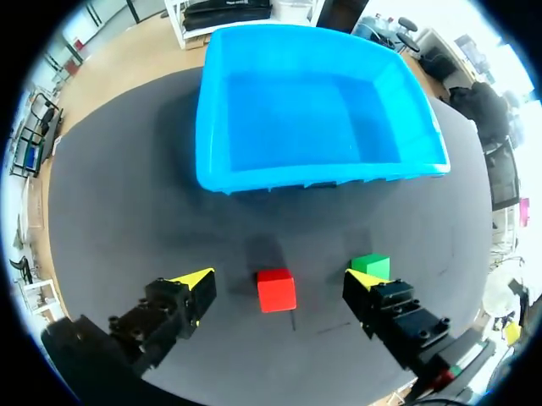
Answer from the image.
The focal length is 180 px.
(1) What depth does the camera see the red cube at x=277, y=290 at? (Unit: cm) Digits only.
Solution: 13.2
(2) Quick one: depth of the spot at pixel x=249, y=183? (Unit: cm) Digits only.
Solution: 9.4
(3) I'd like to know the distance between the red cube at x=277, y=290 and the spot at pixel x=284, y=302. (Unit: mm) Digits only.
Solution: 13
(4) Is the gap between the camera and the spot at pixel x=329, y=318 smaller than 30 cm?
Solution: yes
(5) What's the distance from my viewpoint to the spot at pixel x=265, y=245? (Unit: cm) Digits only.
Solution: 16.2
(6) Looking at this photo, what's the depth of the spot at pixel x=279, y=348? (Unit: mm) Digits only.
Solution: 152
